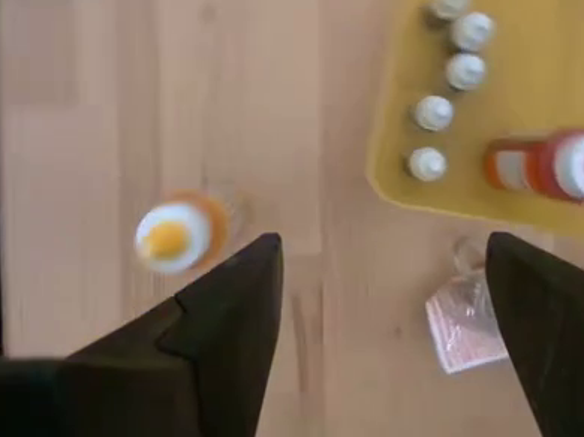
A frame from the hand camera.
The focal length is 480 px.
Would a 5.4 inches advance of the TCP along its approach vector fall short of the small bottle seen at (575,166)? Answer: No.
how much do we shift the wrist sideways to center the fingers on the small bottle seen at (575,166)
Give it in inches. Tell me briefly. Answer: 3.3 inches right.
